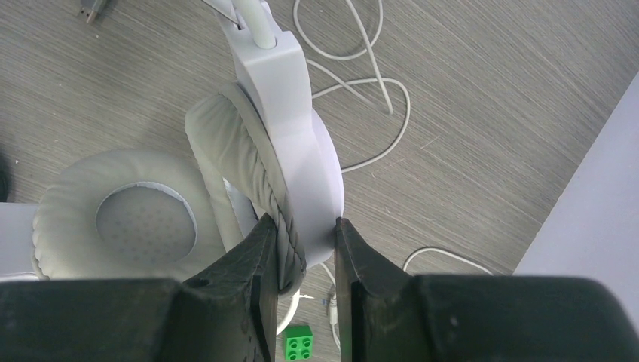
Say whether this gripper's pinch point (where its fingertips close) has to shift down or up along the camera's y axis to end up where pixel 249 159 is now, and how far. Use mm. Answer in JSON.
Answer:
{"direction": "up", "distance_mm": 28}

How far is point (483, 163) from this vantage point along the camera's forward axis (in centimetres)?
42.1

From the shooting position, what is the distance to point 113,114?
297 mm

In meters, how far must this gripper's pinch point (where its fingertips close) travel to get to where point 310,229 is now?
0.018

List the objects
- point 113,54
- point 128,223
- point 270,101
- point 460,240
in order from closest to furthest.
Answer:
point 270,101, point 128,223, point 113,54, point 460,240

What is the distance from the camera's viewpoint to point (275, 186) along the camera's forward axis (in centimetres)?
12.5

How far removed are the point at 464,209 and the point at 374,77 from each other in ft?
0.700

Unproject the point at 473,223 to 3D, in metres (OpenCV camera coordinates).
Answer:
(0.214, 0.052, 0.439)

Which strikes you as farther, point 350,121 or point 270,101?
point 350,121

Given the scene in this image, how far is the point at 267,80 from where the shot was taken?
0.338 ft

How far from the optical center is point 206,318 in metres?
0.047

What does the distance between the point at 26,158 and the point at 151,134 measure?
10.6cm

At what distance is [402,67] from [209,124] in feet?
0.936

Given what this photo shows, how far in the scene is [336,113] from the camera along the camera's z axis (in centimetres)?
35.3

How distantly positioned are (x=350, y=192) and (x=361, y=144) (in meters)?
0.057

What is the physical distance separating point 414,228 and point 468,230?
0.281ft

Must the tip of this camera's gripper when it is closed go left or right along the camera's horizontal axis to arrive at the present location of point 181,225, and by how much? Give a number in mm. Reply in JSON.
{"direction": "left", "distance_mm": 76}

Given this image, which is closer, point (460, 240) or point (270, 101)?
point (270, 101)

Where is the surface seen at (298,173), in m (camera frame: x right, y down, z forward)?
(-0.007, -0.004, 0.124)

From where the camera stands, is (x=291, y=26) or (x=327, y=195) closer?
(x=327, y=195)

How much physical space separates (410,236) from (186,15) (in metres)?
0.346

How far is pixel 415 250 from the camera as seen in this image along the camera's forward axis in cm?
42.2

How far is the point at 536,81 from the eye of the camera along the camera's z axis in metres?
0.414

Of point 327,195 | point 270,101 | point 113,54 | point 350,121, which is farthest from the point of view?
point 350,121

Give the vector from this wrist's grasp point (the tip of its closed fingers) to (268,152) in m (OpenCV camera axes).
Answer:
(-0.015, -0.030, -0.027)

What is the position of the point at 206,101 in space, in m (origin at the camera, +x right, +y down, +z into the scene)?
(-0.048, -0.037, 0.144)

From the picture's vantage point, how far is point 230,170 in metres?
0.130
